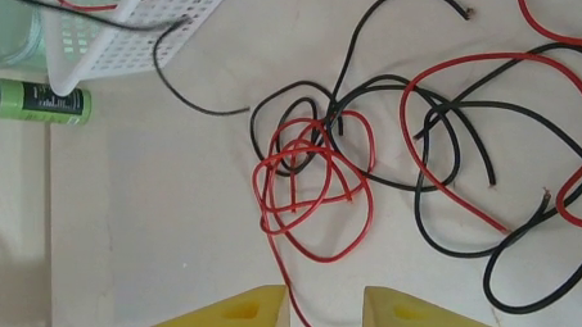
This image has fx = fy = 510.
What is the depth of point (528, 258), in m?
0.262
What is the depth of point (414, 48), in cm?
32.1
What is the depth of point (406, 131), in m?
0.300
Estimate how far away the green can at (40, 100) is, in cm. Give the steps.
Physical span ≈ 4.5 cm
Opposite edges: (38, 121), (42, 85)
Span in pixels = √((42 − 38)² + (121 − 85)²) = 36 px
Depth = focal length × physical span ÷ span in pixels = 510 × 4.5 ÷ 36 = 63.8 cm
